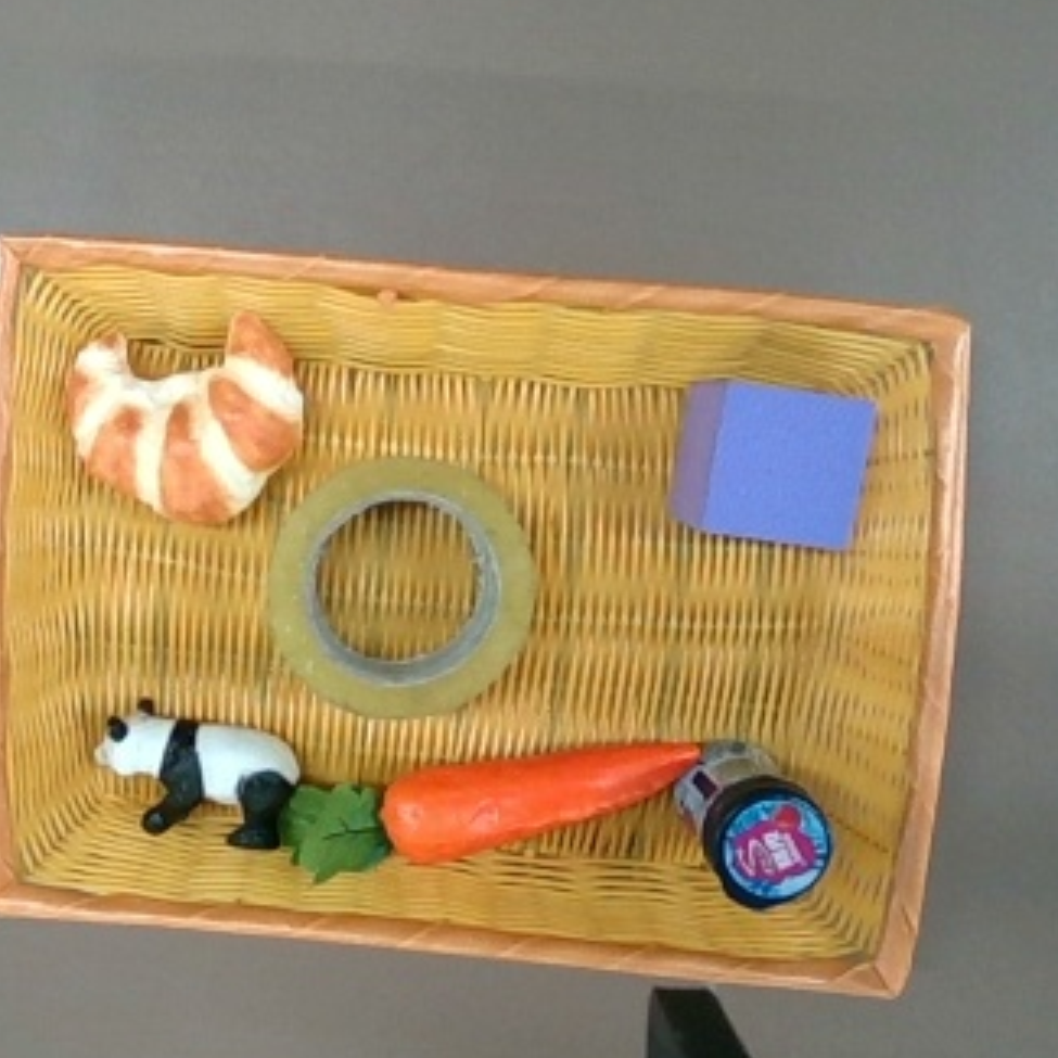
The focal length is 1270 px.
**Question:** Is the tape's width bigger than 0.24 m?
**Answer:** no

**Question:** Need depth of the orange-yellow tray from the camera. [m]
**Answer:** That's 0.576 m.

